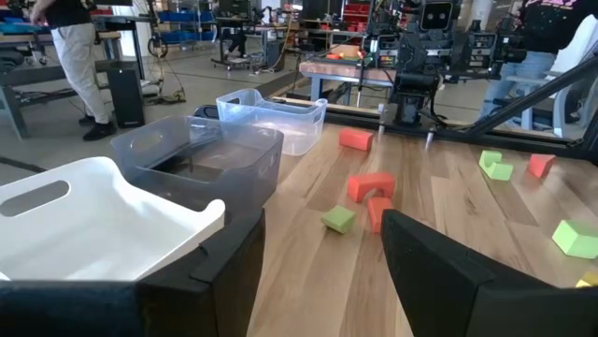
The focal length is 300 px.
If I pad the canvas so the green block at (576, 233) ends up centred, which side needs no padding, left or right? Left
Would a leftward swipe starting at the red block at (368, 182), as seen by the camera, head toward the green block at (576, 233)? No
